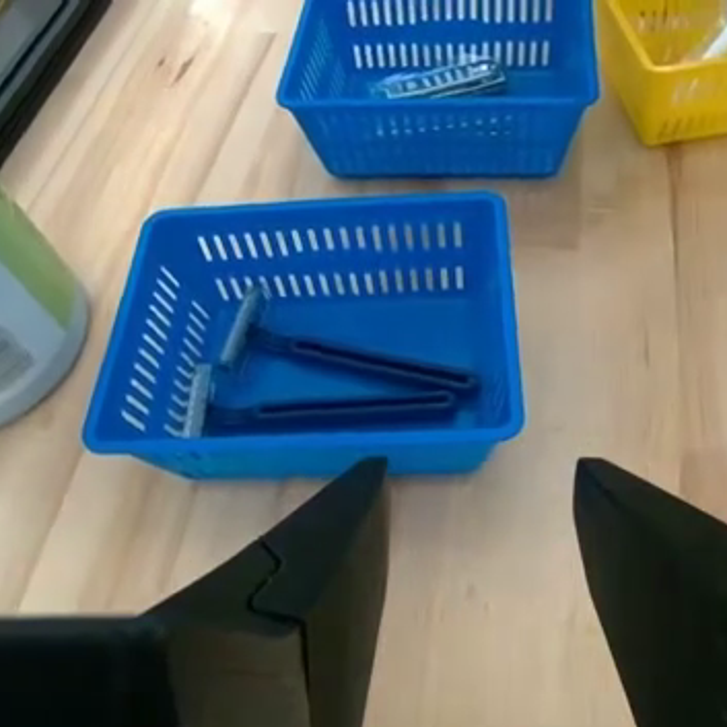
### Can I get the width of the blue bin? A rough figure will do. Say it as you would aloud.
One hundred fifty-two millimetres

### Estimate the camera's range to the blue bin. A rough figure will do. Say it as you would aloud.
Three hundred twelve millimetres

